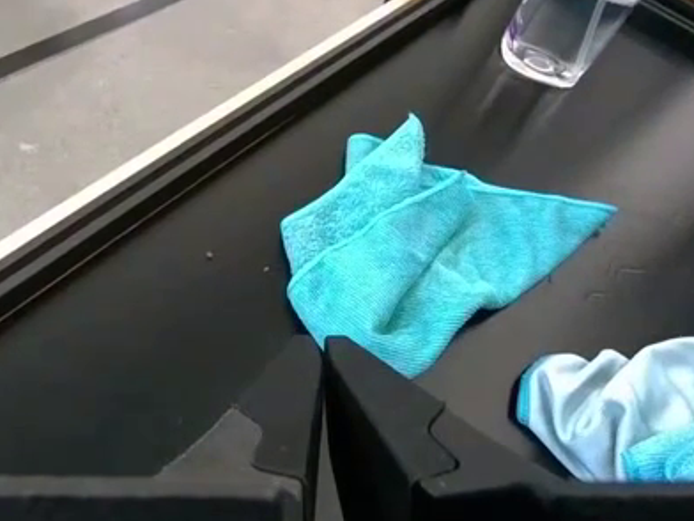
**Question:** depth from camera for the point at (493, 374)
A) 35.6 cm B) 21.2 cm
**Answer:** A

**Question:** the point at (466, 358) further from lens than the point at (381, 39)
A) Yes B) No
**Answer:** B

**Question:** Depth check: which is nearer the camera, the point at (165, 399) or the point at (450, 151)?
A) the point at (450, 151) B) the point at (165, 399)
**Answer:** B

**Question:** how much further is the point at (640, 300) than the point at (149, 378) from the cam
A) 12.7 cm B) 18.7 cm C) 8.7 cm D) 5.9 cm
**Answer:** A

**Question:** Could you tell me how far apart the point at (493, 374) and the point at (381, 39) really are?
A) 15.0 cm B) 29.6 cm
**Answer:** B

**Question:** how far between the point at (466, 358) and the point at (165, 399)
A) 10.2 cm B) 31.4 cm C) 17.9 cm D) 5.8 cm
**Answer:** C

